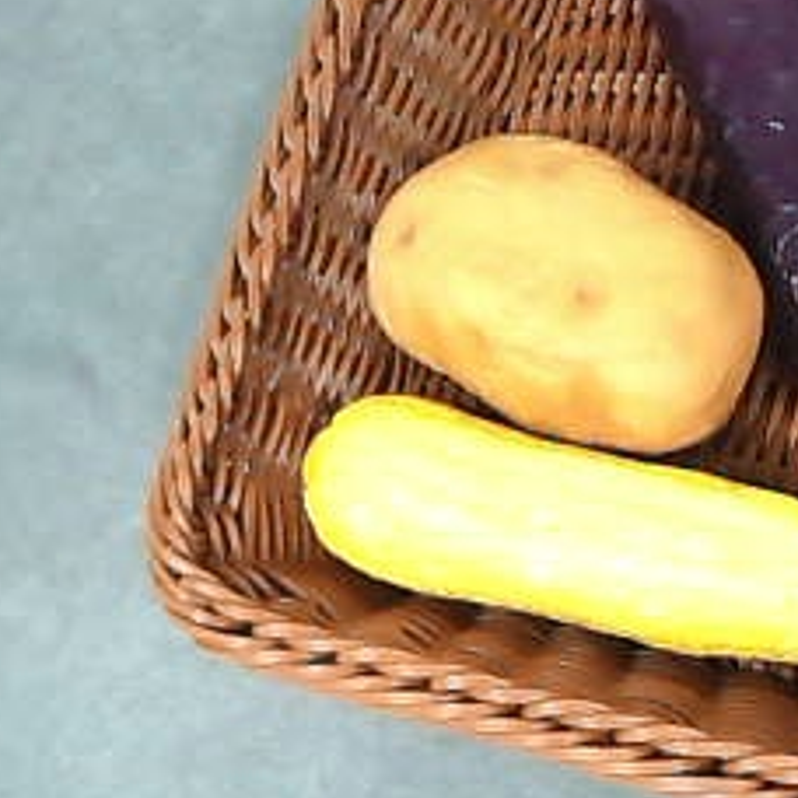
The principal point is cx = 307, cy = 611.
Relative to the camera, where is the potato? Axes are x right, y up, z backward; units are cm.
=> [4.6, 7.0, -32.2]
